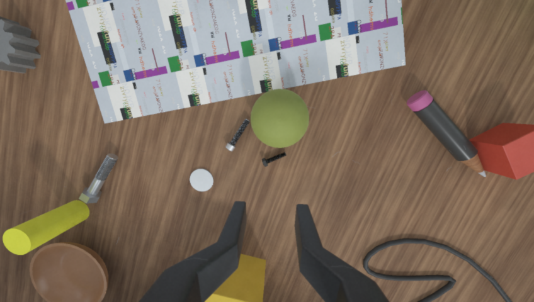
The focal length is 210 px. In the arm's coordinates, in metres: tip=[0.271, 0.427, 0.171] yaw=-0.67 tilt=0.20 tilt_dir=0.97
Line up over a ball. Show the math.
Ball: pixel (279, 118)
Spot straight below the gripper: (274, 159)
Gap right in the picture ≈ 0.003 m
Gap up in the picture ≈ 0.041 m
Picture right, in the arm's axes = (cos(yaw), sin(yaw)) = (cos(-0.67), sin(-0.67)) = (0.784, -0.621)
Picture up, in the arm's axes = (-sin(yaw), cos(yaw)) = (0.621, 0.784)
Move = gap right × picture right + gap up × picture up = 0.003 × (0.784, -0.621) + 0.041 × (0.621, 0.784) = (0.028, 0.030) m
New position = tip + move = (0.271, 0.427) + (0.028, 0.030) = (0.299, 0.457) m
Distance to move = √(0.028² + 0.030²) = 0.041 m
Already lined up (within 0.02 m)? 0.041 ≥ 0.02, so no
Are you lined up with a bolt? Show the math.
Bolt: pixel (272, 158)
Spot straight below the gripper: (274, 159)
Gap right in the picture ≈ -0.001 m
Gap up in the picture ≈ 0.000 m
Picture right, in the arm's axes = (cos(yaw), sin(yaw)) = (cos(-0.67), sin(-0.67)) = (0.784, -0.621)
Picture up, in the arm's axes = (-sin(yaw), cos(yaw)) = (0.621, 0.784)
Move = gap right × picture right + gap up × picture up = -0.001 × (0.784, -0.621) + 0.000 × (0.621, 0.784) = (-0.001, 0.001) m
New position = tip + move = (0.271, 0.427) + (-0.001, 0.001) = (0.270, 0.428) m
Distance to move = √((-0.001)² + 0.001²) = 0.001 m
Lined up (within 0.02 m)? 0.001 < 0.02, so yes
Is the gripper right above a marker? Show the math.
Marker: pixel (445, 130)
Spot straight below the gripper: (274, 159)
Gap right in the picture ≈ 0.149 m
Gap up in the picture ≈ 0.035 m
Picture right, in the arm's axes = (cos(yaw), sin(yaw)) = (cos(-0.67), sin(-0.67)) = (0.784, -0.621)
Picture up, in the arm's axes = (-sin(yaw), cos(yaw)) = (0.621, 0.784)
Move = gap right × picture right + gap up × picture up = 0.149 × (0.784, -0.621) + 0.035 × (0.621, 0.784) = (0.139, -0.065) m
New position = tip + move = (0.271, 0.427) + (0.139, -0.065) = (0.410, 0.362) m
Distance to move = √(0.139² + (-0.065)²) = 0.153 m
Lined up (within 0.02 m)? 0.153 ≥ 0.02, so no
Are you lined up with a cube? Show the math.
Cube: pixel (243, 282)
Spot straight below the gripper: (274, 159)
Gap right in the picture ≈ -0.024 m
Gap up in the picture ≈ -0.113 m
Picture right, in the arm's axes = (cos(yaw), sin(yaw)) = (cos(-0.67), sin(-0.67)) = (0.784, -0.621)
Picture up, in the arm's axes = (-sin(yaw), cos(yaw)) = (0.621, 0.784)
Move = gap right × picture right + gap up × picture up = -0.024 × (0.784, -0.621) + (-0.113) × (0.621, 0.784) = (-0.089, -0.074) m
New position = tip + move = (0.271, 0.427) + (-0.089, -0.074) = (0.182, 0.353) m
Distance to move = √((-0.089)² + (-0.074)²) = 0.116 m
Lined up (within 0.02 m)? 0.116 ≥ 0.02, so no
